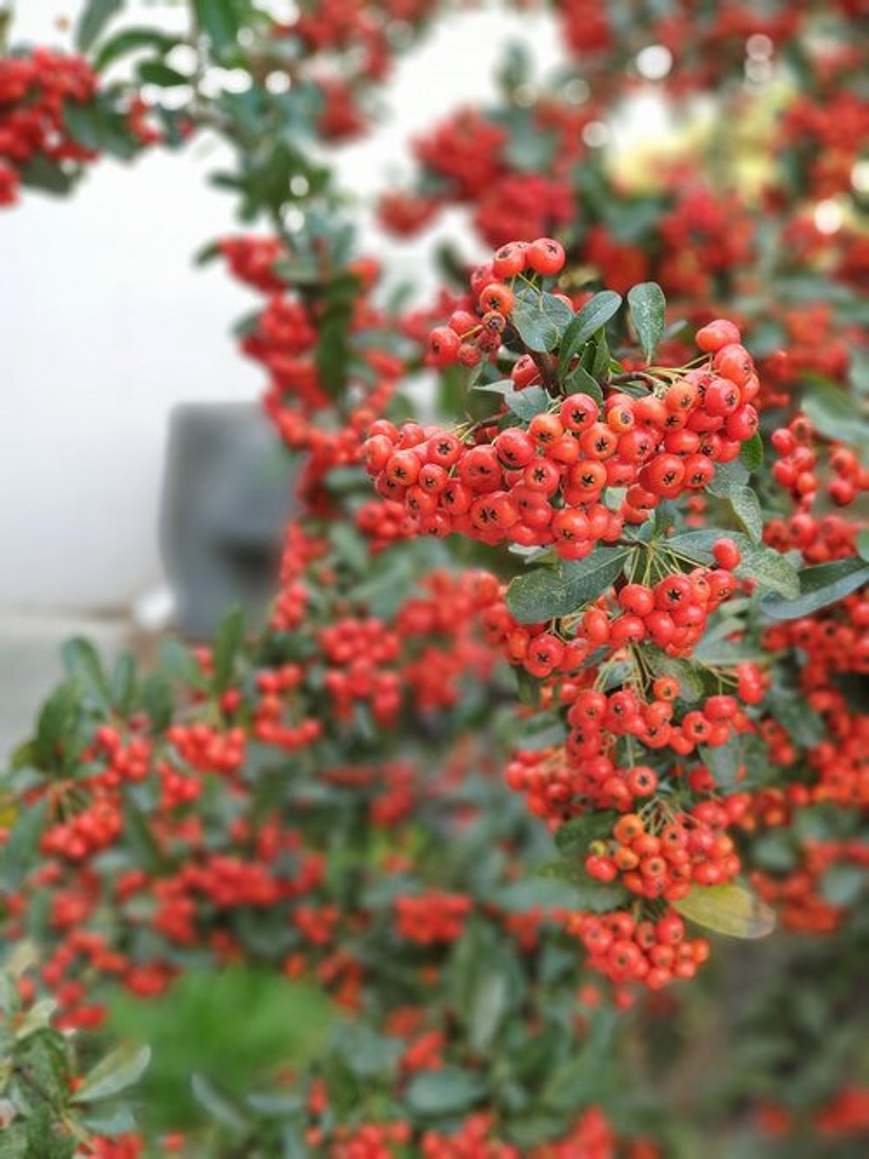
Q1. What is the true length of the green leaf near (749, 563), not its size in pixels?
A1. 0.027 meters.

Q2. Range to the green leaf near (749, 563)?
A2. 0.357 meters.

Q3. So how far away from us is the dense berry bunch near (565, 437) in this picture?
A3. 0.322 meters.

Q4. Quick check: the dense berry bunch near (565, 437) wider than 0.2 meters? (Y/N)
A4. N.

